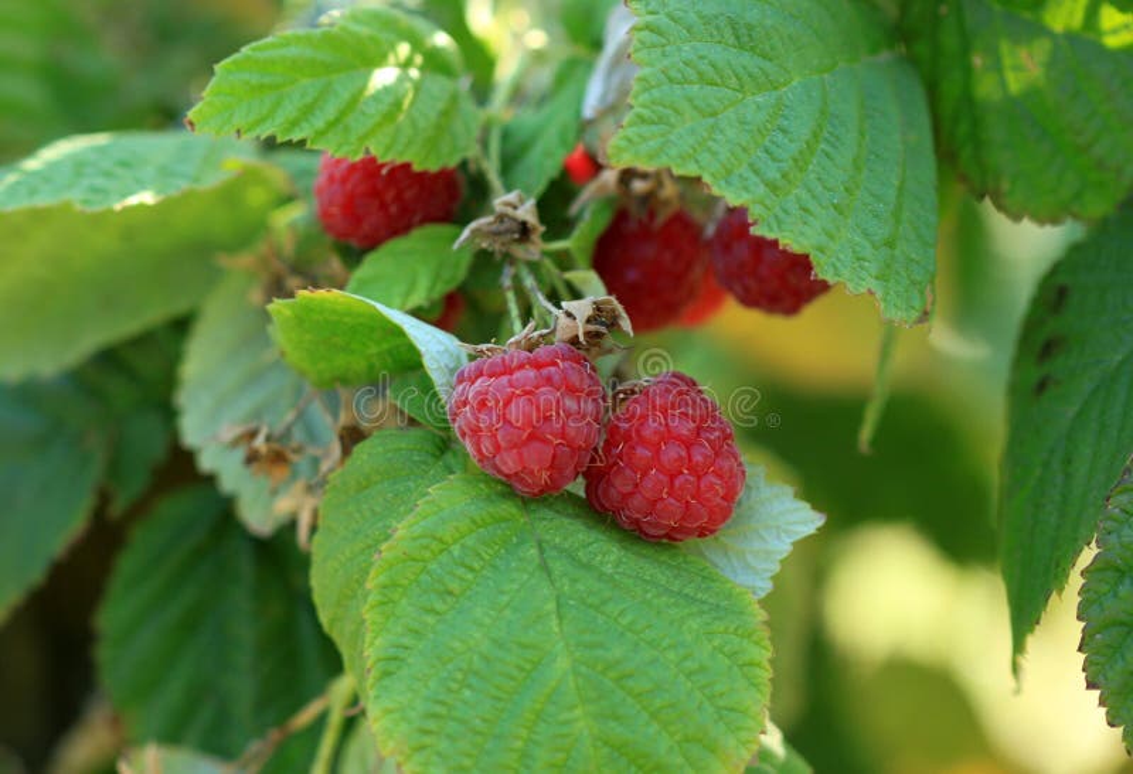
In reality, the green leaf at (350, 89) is 2.0 centimetres wide.
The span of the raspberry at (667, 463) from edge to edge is 1.9 centimetres.
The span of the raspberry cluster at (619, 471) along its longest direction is 3.8 centimetres.
